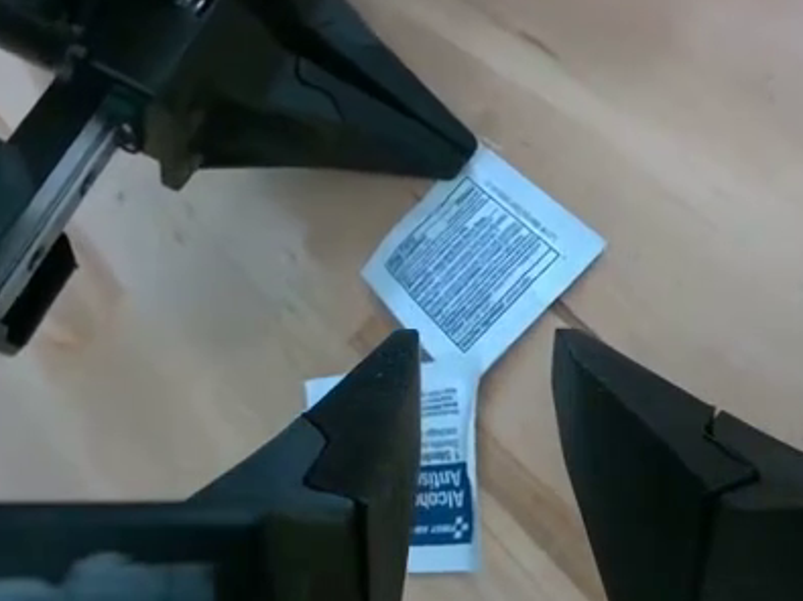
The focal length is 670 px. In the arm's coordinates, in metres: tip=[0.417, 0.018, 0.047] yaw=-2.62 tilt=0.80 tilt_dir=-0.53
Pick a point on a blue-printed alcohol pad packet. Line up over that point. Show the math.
Blue-printed alcohol pad packet: pixel (448, 518)
Where the gripper would land: (590, 397)
Offset right in the image ≈ -0.037 m
Offset up in the image ≈ -0.027 m
Image right, in the arm's axes = (cos(yaw), sin(yaw)) = (cos(-2.62), sin(-2.62)) = (-0.867, -0.498)
Image up, in the arm's axes = (-sin(yaw), cos(yaw)) = (0.498, -0.867)
Move = offset right × image right + offset up × image up = -0.037 × (-0.867, -0.498) + (-0.027) × (0.498, -0.867) = (0.019, 0.042) m
Goal = tip + move = (0.417, 0.018) + (0.019, 0.042) = (0.436, 0.060) m
Length of the move = √(0.019² + 0.042²) = 0.046 m
Lined up before moving (within 0.02 m)? 0.046 ≥ 0.02, so no
